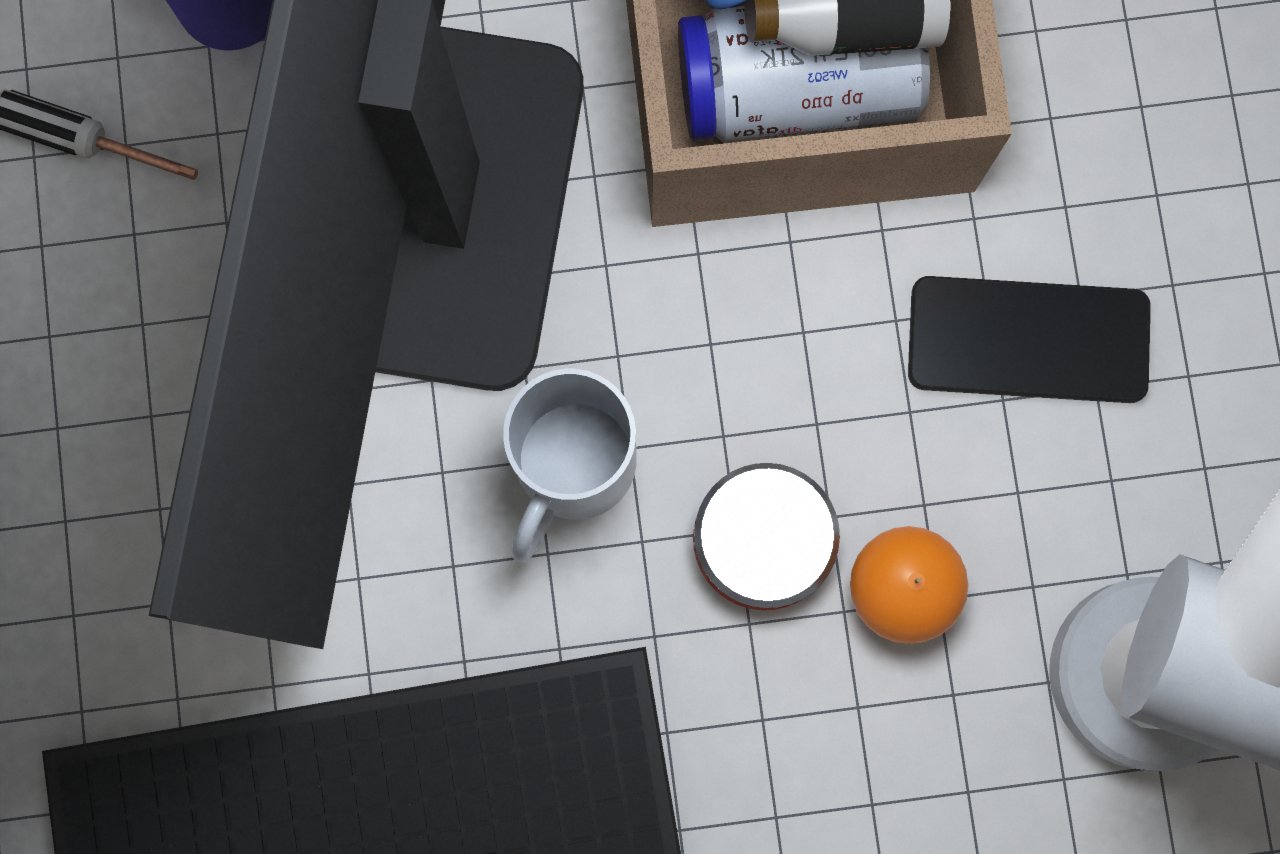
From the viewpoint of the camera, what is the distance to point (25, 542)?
1145 millimetres

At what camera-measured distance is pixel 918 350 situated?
1.153 m

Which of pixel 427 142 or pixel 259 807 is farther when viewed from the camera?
pixel 259 807

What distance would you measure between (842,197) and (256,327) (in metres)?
0.482

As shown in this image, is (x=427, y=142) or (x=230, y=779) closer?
(x=427, y=142)

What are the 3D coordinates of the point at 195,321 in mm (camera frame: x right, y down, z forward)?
(-271, -64, 1164)

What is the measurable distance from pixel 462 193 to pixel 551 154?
0.263 feet

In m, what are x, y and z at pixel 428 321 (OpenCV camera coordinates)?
(-0.128, -0.064, 1.154)

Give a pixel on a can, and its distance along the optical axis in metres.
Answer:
(766, 536), 1.109 metres

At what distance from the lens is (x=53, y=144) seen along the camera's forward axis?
1164 mm

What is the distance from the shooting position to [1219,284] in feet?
3.828

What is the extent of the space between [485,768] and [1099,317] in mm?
456

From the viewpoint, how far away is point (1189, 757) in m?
1.090

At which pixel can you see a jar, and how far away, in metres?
[789, 84], 1.106 metres

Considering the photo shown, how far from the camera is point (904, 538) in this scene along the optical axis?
109.1 centimetres

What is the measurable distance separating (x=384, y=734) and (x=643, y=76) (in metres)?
0.407

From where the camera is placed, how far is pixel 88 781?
1.109m

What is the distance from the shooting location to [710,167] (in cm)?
105.7
